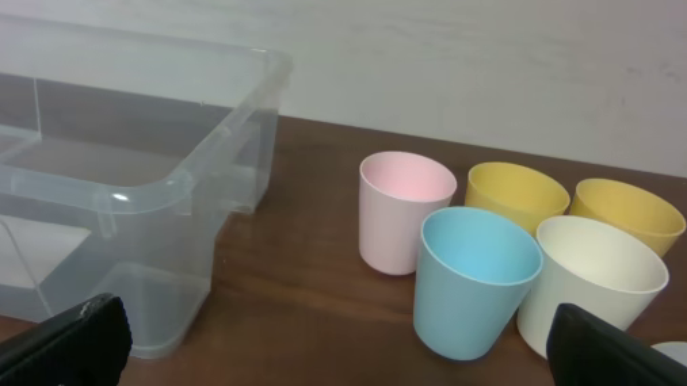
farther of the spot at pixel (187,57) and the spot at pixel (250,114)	spot at pixel (187,57)
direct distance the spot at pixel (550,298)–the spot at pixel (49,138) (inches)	20
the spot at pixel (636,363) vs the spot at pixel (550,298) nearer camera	spot at pixel (636,363)
